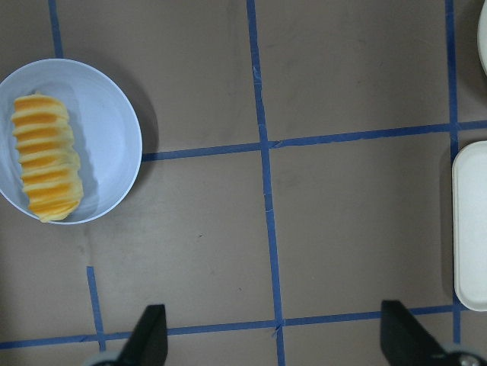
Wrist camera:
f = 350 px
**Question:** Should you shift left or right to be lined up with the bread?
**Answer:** It's left for the bread.

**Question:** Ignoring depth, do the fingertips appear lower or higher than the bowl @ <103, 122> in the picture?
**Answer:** In the picture, the fingertips appear lower than the bowl @ <103, 122>.

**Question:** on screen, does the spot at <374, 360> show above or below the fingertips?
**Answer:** In the picture, the spot at <374, 360> is below the fingertips.

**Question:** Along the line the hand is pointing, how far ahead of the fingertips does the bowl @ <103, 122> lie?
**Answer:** Around 0.303 m to go.

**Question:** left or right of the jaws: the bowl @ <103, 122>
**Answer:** Left, no doubt.

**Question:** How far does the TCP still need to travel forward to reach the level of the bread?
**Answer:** Roughly 0.261 m.

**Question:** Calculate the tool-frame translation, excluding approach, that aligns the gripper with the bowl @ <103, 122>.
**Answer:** It's 0.193 m left and 0.102 m up in the gripper's frame.

